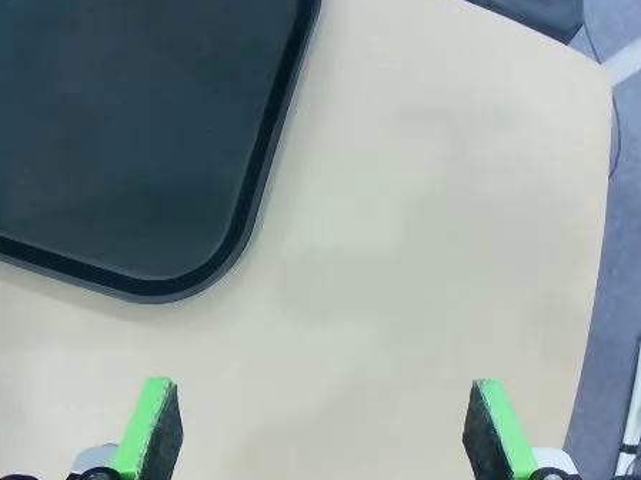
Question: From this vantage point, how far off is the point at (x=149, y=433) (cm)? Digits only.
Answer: 10

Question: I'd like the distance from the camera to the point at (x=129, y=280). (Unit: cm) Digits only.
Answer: 29

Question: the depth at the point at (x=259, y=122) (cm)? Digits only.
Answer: 32

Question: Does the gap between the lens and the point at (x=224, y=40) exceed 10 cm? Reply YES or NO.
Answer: YES

